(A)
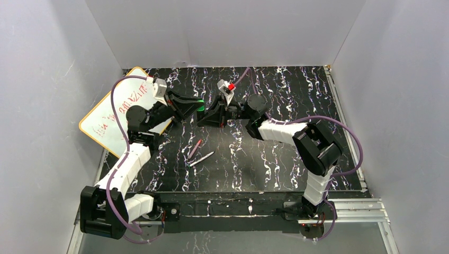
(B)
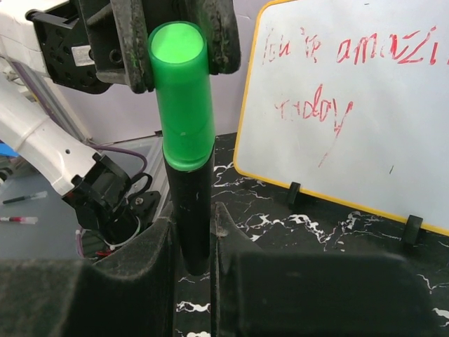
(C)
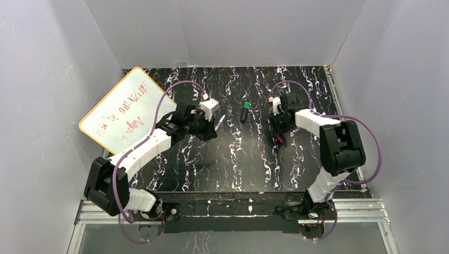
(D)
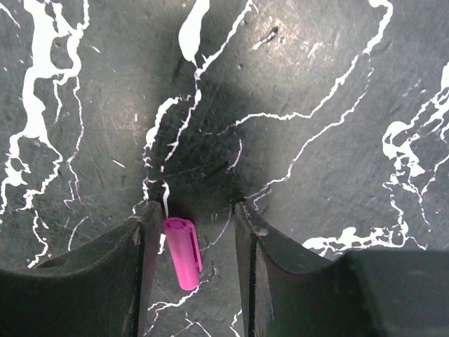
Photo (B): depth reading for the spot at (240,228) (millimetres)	453
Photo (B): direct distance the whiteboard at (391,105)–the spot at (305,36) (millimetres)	158
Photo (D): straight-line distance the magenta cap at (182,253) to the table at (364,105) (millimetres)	108
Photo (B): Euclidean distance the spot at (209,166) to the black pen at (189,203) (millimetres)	16
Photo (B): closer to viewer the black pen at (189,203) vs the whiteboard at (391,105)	black pen
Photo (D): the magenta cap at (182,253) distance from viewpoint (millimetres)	152
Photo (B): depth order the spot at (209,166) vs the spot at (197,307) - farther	spot at (197,307)
